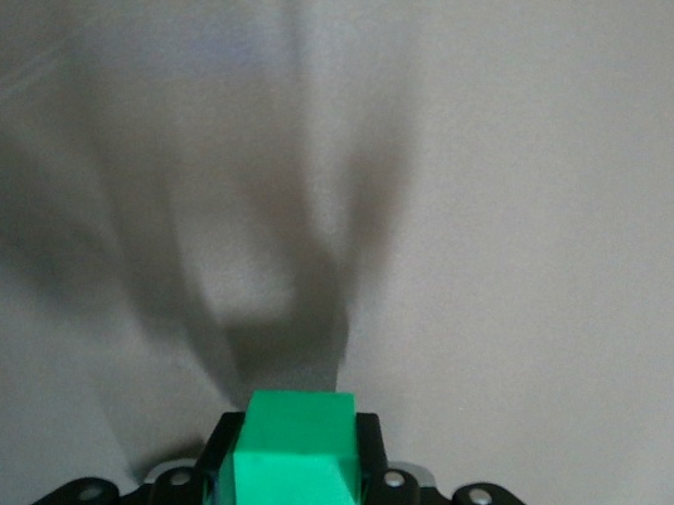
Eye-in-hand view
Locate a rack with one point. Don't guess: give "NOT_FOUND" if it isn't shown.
NOT_FOUND
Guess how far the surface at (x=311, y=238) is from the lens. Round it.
16 cm
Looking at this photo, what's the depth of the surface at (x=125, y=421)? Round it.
18 cm
